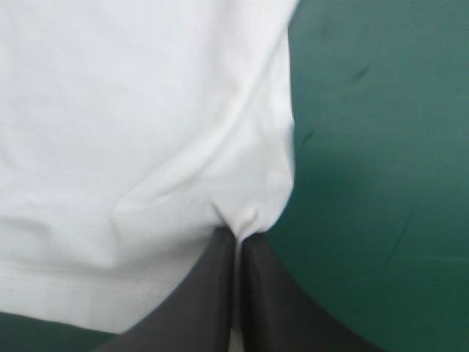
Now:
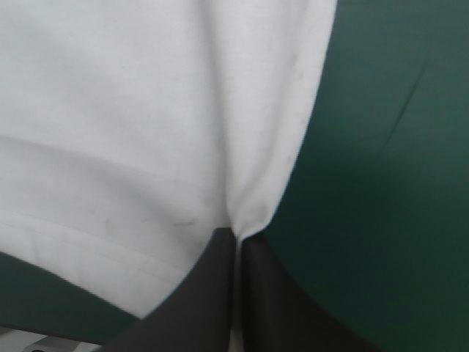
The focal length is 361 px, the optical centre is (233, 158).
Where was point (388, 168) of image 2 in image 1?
[379, 300]
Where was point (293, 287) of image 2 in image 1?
on the gripper
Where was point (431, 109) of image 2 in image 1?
[411, 258]
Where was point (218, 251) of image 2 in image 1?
on the gripper
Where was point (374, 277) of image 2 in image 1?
out of view
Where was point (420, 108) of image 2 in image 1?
[402, 257]
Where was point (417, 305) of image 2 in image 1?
out of view
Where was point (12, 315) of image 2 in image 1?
out of view
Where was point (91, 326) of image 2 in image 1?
out of view
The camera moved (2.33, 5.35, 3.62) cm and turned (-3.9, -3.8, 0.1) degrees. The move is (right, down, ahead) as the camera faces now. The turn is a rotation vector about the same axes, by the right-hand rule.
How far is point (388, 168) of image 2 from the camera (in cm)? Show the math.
In image 1: (379, 300)
Lens distortion: small
Without the rotation = (379, 300) rotated by (3.9, 3.8, -0.1) degrees = (404, 276)
Shift in y = 276 - 168 = 108 px
Pixels from centre = 276 - 158 = 118 px
Depth = (focal length · move down - pixels from centre · move ahead) / shift = (361 · 5.35 - 118 · 3.62) / 108 = (1931.35 - 427.16) / 108 = 1504.19 / 108 = 13.9 cm
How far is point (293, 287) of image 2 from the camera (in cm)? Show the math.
In image 1: it moves with the camera, so can't triangulate
Depth by eye ≈ 8.4 cm
